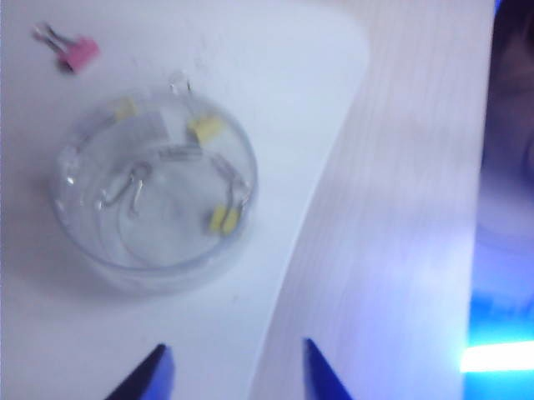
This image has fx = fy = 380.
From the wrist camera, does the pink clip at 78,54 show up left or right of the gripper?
left
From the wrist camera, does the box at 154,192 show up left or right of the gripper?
left
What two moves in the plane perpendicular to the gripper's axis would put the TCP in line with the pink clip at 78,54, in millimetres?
133 millimetres to the left, 39 millimetres up
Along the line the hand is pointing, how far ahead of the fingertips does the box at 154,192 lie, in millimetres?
156 millimetres
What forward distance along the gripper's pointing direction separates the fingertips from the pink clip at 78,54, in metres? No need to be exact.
0.22 metres
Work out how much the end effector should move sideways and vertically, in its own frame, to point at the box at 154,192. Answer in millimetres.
71 millimetres to the left, 36 millimetres down
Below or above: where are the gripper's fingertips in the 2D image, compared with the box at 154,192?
below
